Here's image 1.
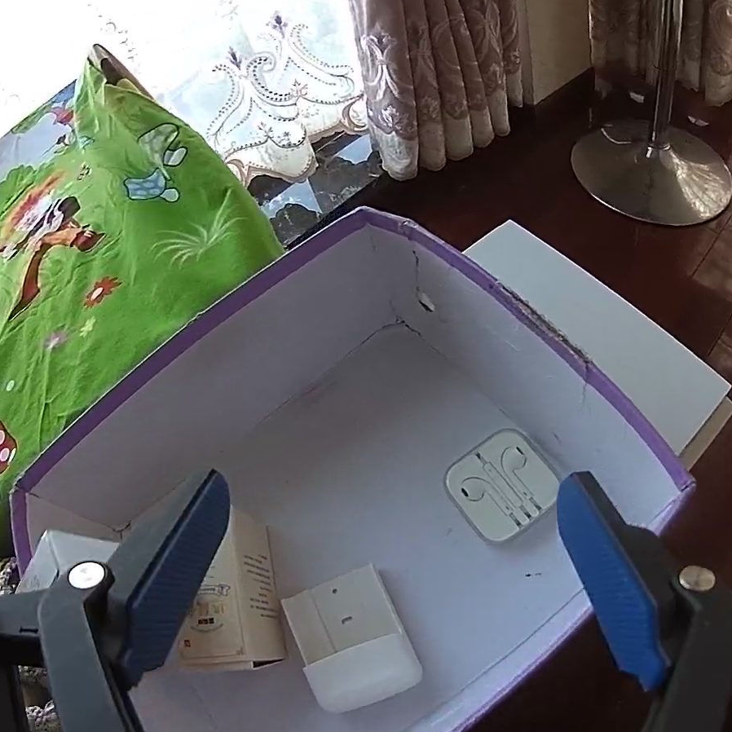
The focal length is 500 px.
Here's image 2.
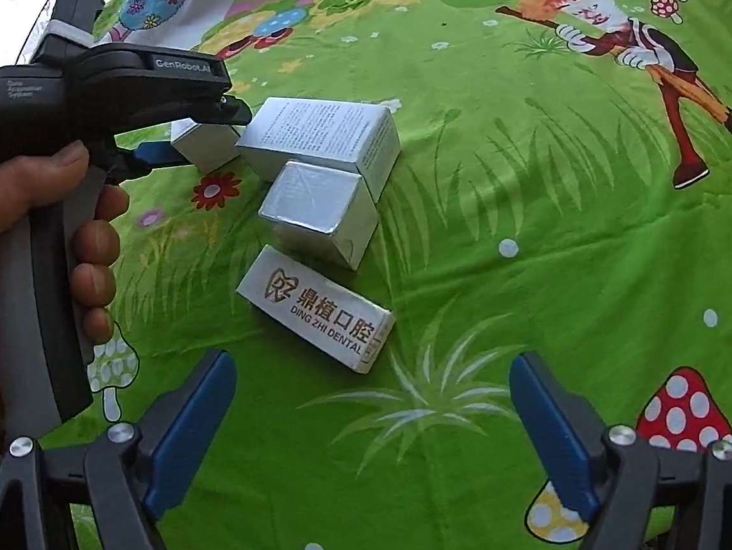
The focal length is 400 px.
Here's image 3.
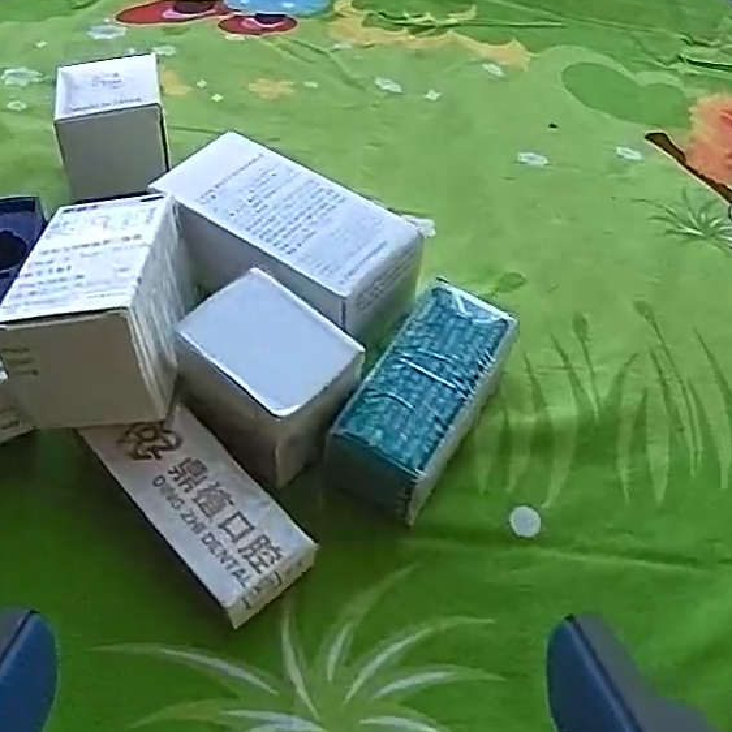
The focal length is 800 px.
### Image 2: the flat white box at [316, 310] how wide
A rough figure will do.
3 centimetres.

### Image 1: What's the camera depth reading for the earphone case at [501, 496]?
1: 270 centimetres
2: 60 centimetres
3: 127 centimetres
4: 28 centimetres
4

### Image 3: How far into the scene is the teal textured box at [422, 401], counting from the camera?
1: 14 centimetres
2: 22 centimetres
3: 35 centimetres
2

